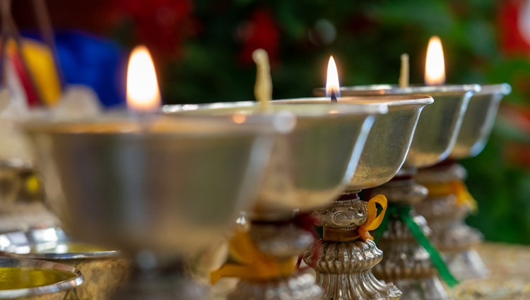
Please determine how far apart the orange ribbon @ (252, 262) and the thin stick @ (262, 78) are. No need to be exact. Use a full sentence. distance from the orange ribbon @ (252, 262) to the thin stick @ (262, 78) is roughly 3 in
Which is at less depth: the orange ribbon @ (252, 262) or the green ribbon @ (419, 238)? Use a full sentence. Comparing the orange ribbon @ (252, 262) with the green ribbon @ (419, 238), the nearer to the camera is the orange ribbon.
